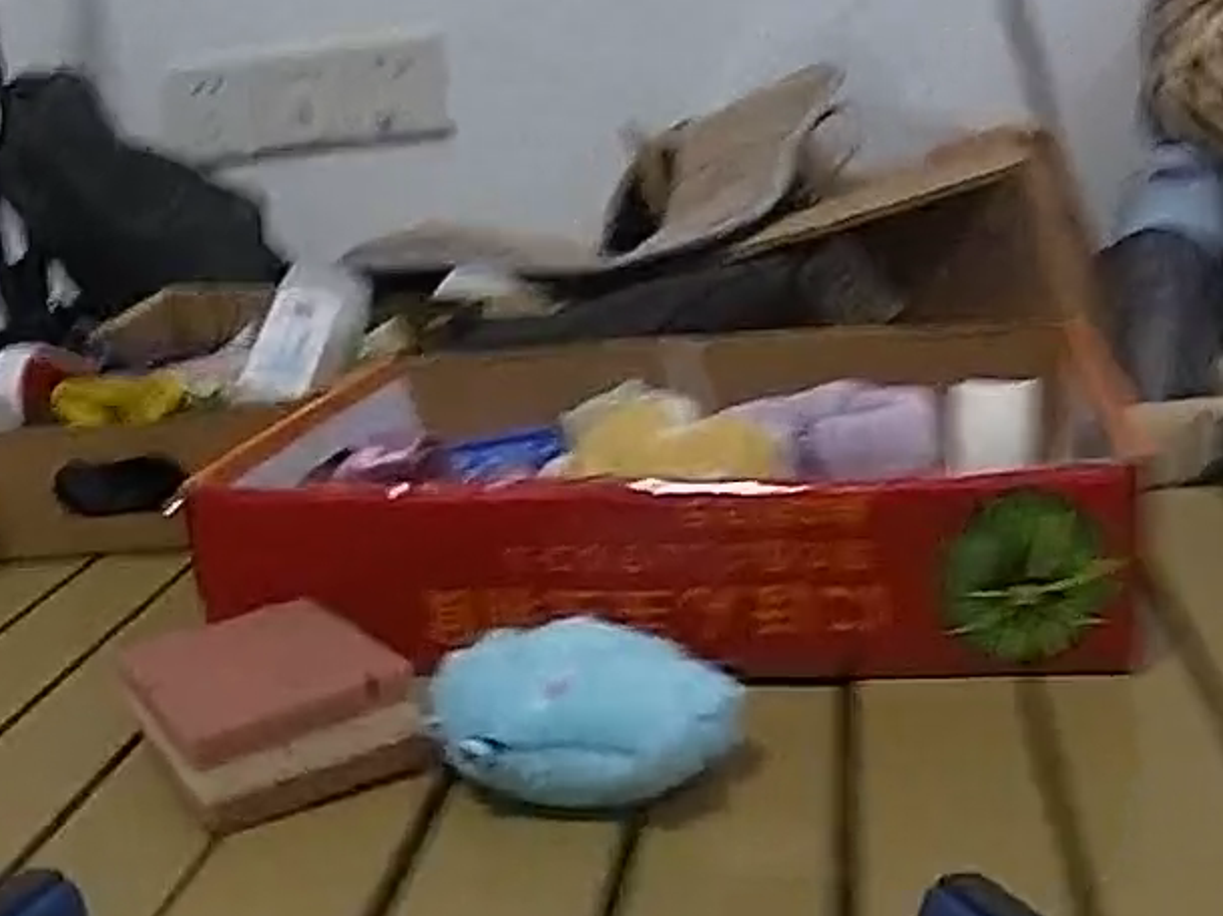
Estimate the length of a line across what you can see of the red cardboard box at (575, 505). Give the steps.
Actual size ~ 31.7 cm
Edge pixels: (187, 514), (1137, 494)
Apparent size = sqrt((1137 - 187)**2 + (514 - 494)**2) = 950 px
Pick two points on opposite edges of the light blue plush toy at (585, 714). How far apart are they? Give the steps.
Actual size ~ 8.7 cm
Edge pixels: (430, 714), (740, 714)
Apparent size = 740 - 430 = 310 px
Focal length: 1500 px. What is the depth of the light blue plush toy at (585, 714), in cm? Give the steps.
Depth = focal length * actual size / apparent size = 1500 * 8.7 / 310 = 42.1 cm
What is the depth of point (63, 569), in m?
0.698
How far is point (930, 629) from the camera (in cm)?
45.8
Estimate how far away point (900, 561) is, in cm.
45.1
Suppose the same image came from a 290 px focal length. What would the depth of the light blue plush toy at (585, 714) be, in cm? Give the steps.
Depth = focal length * actual size / apparent size = 290 * 8.7 / 310 = 8.1 cm
